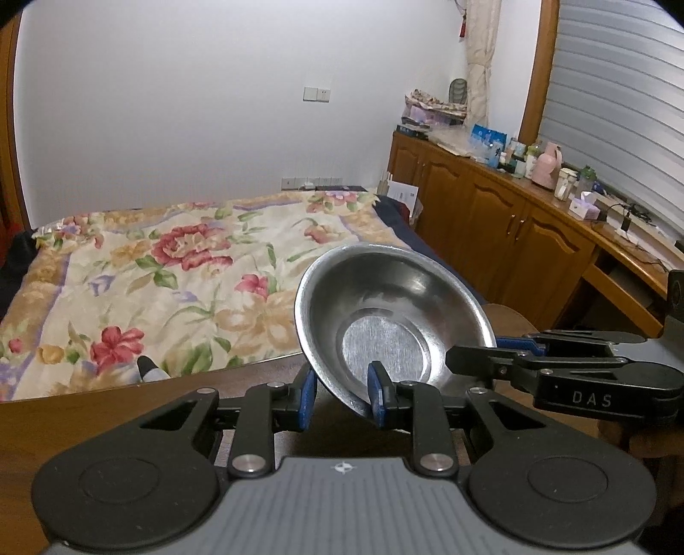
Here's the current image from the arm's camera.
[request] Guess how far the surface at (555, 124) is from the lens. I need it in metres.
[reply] Around 1.307 m.
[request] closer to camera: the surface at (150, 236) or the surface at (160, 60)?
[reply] That's the surface at (150, 236).
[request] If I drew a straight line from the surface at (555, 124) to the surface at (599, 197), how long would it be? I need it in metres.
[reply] Roughly 0.527 m.
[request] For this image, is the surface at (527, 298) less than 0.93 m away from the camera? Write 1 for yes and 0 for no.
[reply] 0
